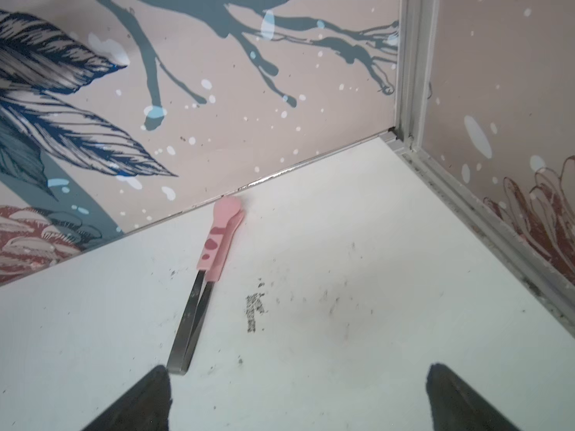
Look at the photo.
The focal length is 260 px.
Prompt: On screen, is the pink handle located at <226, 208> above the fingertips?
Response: yes

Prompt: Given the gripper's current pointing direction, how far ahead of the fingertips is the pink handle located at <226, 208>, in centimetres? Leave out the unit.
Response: 30.9

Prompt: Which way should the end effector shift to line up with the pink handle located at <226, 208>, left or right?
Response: left

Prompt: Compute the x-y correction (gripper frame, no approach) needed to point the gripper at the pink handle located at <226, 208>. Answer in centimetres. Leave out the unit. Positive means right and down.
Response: (-11.0, 6.8)

